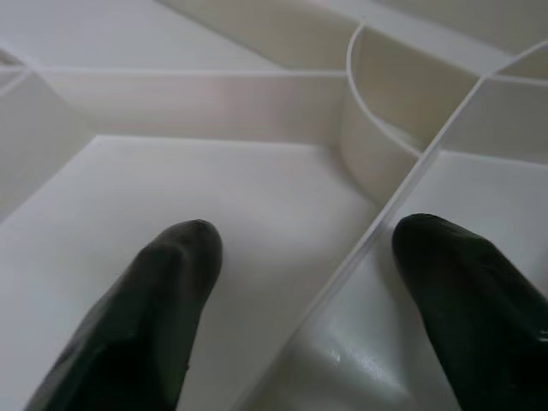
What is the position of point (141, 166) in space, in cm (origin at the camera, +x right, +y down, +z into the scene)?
(-5.4, -1.5, 13.8)

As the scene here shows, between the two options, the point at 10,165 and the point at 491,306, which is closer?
the point at 491,306

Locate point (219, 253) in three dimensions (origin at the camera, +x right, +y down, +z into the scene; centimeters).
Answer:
(-1.7, 1.4, 10.3)

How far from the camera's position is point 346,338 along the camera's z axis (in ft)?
0.30

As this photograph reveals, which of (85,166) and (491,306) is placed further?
(85,166)

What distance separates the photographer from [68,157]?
143 mm

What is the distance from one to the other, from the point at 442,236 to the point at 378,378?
1.51 inches

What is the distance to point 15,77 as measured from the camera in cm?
12.4

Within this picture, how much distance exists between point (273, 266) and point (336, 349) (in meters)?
0.03

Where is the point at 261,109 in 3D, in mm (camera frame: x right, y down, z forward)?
(-5, -34, 124)

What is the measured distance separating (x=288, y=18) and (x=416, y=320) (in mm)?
120

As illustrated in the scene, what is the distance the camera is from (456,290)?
72mm

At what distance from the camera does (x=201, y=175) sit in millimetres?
132

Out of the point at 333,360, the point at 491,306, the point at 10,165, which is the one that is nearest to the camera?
the point at 491,306

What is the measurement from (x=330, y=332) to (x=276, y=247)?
0.104 ft

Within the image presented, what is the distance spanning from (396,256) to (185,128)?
9.1 cm

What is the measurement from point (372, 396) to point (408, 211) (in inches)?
2.03

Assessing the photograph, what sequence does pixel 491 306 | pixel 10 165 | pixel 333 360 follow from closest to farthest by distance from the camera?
pixel 491 306 < pixel 333 360 < pixel 10 165

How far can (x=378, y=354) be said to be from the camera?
89mm

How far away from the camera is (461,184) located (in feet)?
0.36

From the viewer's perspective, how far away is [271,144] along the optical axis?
134 mm

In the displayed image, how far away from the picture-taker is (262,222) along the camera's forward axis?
117mm
